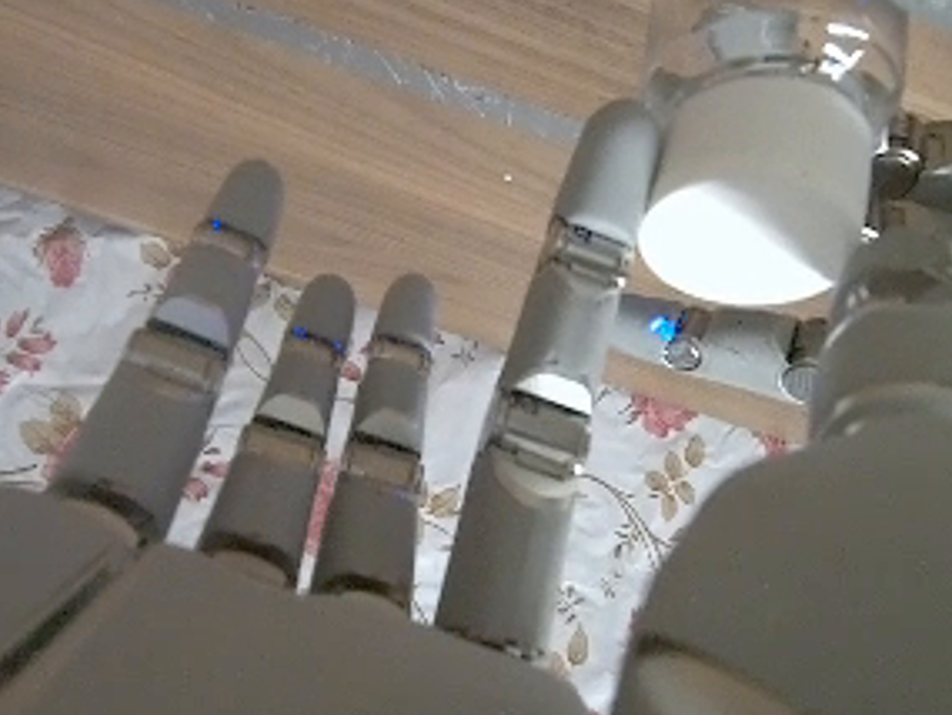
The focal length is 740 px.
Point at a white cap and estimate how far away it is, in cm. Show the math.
Position in the image: (766, 162)
Endpoints: (659, 168), (862, 209)
Span in pixels = √((862 - 659)² + (209 - 168)²) = 207 px
Actual span ≈ 3.8 cm
Distance = focal length × actual span / span in pixels = 740 × 3.8 / 207 = 13.6 cm
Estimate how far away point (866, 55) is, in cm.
14.3
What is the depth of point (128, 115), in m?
0.41
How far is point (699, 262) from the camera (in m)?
0.15
